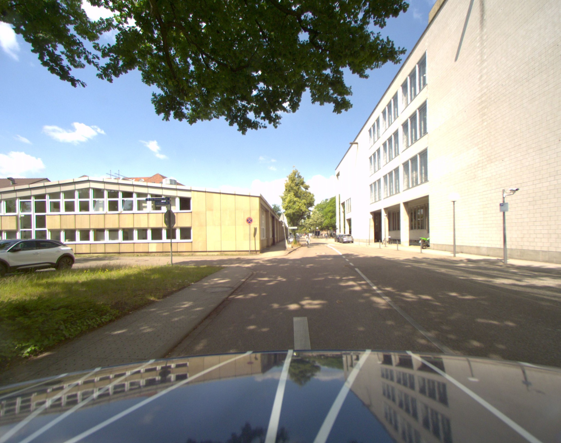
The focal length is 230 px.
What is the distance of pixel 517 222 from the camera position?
37.8ft

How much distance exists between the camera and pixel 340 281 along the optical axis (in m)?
7.87

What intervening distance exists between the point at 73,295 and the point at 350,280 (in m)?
7.80

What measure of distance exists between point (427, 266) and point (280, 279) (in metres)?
7.55

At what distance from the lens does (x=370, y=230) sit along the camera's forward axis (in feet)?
97.0

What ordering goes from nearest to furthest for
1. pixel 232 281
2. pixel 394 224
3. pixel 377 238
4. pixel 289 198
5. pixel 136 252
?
pixel 232 281
pixel 136 252
pixel 289 198
pixel 394 224
pixel 377 238

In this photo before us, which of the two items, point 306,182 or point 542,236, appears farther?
point 306,182

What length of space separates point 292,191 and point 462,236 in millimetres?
21298

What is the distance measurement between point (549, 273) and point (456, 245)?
26.2ft

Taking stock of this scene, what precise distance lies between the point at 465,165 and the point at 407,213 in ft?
30.5

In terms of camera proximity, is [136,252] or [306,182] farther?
[306,182]

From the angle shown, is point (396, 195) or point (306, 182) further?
point (306, 182)

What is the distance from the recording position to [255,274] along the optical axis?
10.0 m

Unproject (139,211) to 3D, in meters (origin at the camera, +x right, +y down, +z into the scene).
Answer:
(-12.08, -0.82, 20.53)

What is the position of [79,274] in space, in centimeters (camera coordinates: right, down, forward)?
(-799, 216, 952)

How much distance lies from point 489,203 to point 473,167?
276 centimetres

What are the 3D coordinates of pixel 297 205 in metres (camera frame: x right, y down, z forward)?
(2.31, -1.98, 29.93)

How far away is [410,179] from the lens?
22.7 metres

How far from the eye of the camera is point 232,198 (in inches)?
766

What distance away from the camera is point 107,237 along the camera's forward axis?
20.2 metres

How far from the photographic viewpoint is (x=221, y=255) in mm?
19168

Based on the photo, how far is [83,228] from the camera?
66.1 ft

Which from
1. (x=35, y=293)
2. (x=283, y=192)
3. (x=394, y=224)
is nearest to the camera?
(x=35, y=293)
